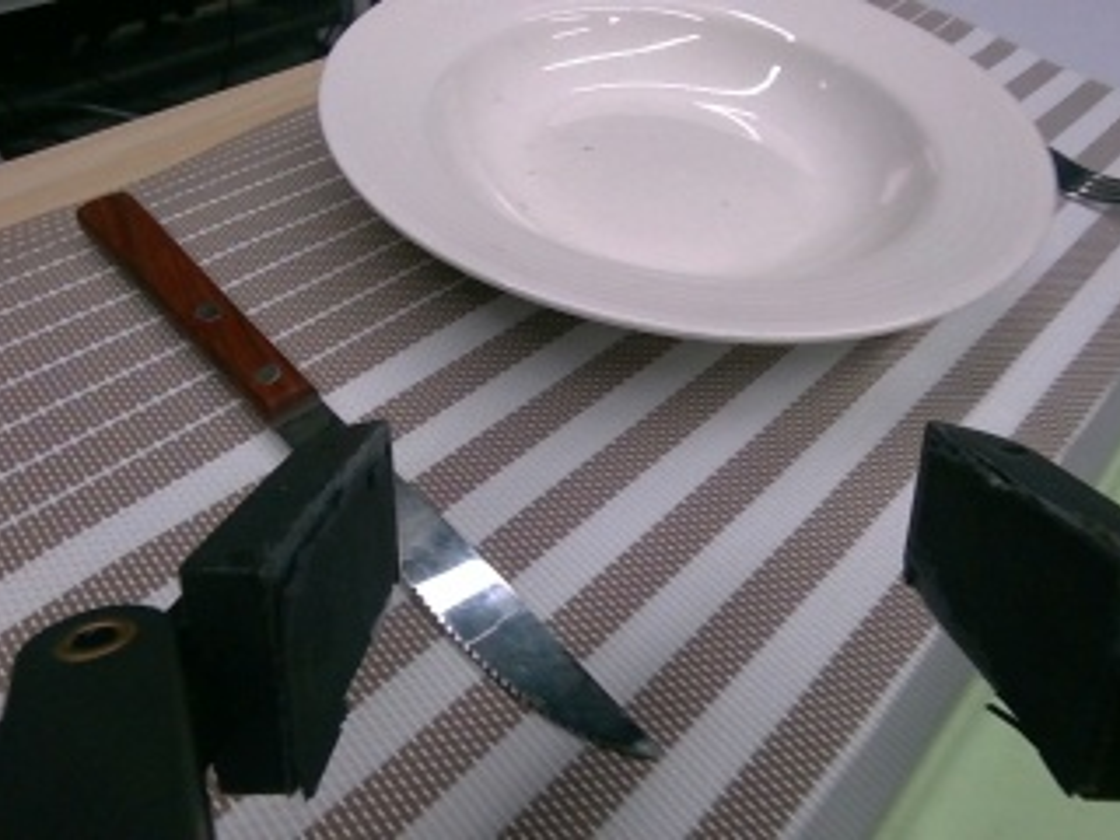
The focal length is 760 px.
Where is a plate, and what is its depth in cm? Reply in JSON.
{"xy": [687, 159], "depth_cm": 25.3}
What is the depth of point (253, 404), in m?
0.178
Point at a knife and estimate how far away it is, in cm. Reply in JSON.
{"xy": [463, 586], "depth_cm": 15.6}
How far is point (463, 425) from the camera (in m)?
0.183
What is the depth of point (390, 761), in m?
0.135
